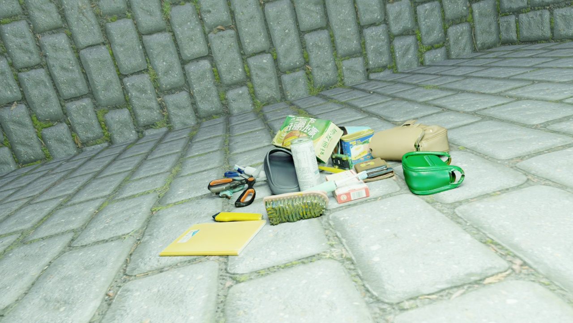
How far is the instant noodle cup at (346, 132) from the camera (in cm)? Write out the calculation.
Edge pixels: (334, 153), (364, 126)
Real span parallel to the image plane ≈ 12.8 cm
Span in pixels = √((364 - 334)² + (153 - 126)²) = 40 px
Focal length ≈ 410 px
Depth = focal length · real span / span in pixels = 410 · 12.8 / 40 = 131.2 cm
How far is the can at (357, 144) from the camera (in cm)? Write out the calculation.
Edge pixels: (356, 131), (356, 163)
Real span parallel to the image plane ≈ 9.6 cm
Span in pixels = 163 - 131 = 32 px
Depth = focal length · real span / span in pixels = 410 · 9.6 / 32 = 123.0 cm
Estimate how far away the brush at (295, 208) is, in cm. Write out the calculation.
Edge pixels: (265, 210), (328, 200)
Real span parallel to the image plane ≈ 14.4 cm
Span in pixels = √((328 - 265)² + (210 - 200)²) = 64 px
Depth = focal length · real span / span in pixels = 410 · 14.4 / 64 = 92.2 cm
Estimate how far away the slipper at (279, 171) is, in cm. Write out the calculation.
Edge pixels: (274, 148), (284, 193)
Real span parallel to the image plane ≈ 13.2 cm
Span in pixels = √((284 - 274)² + (193 - 148)²) = 46 px
Depth = focal length · real span / span in pixels = 410 · 13.2 / 46 = 117.7 cm
